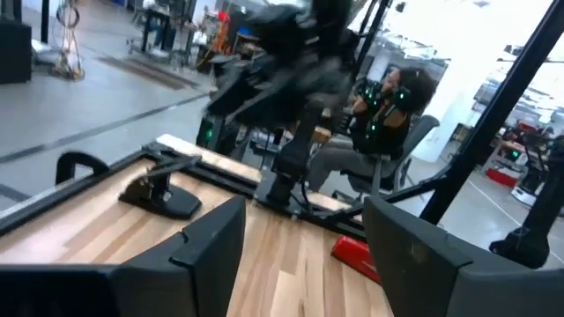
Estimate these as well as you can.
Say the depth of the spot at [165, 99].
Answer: Approx. 4.00 m
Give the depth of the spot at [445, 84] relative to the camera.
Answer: Approx. 4.54 m
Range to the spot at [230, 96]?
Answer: Approx. 0.34 m
